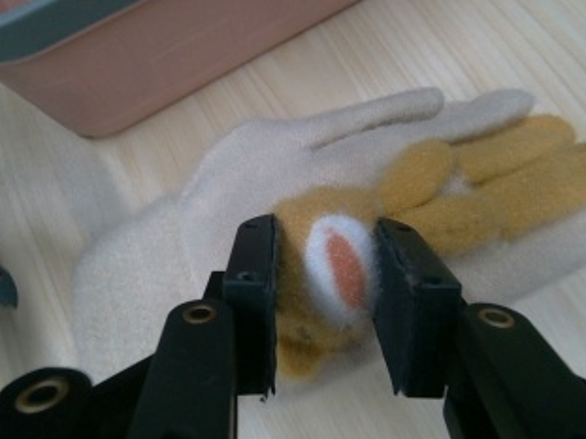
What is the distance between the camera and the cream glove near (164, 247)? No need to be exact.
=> 18 cm
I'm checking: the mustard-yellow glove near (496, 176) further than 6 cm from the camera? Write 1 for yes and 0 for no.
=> 1
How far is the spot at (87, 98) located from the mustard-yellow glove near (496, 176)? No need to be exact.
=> 17 cm
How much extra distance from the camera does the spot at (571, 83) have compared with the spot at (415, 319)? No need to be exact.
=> 14 cm
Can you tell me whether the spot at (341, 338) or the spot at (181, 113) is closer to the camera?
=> The spot at (341, 338)
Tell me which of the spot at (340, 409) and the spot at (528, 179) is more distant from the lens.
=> The spot at (340, 409)
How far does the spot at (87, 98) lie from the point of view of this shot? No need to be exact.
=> 17 cm
